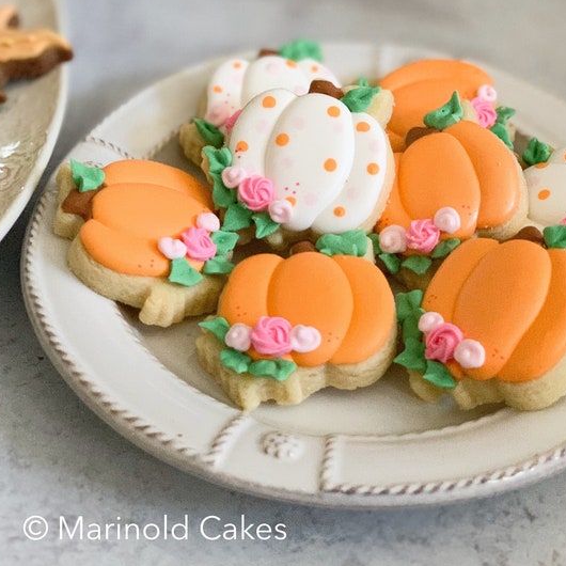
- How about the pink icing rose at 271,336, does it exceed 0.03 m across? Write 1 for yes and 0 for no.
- 0
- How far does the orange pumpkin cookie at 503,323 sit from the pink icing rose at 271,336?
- Somewhere around 0.085 m.
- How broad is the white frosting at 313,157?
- Around 0.065 m across.
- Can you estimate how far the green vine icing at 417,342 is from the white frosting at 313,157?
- About 0.087 m, straight-line.
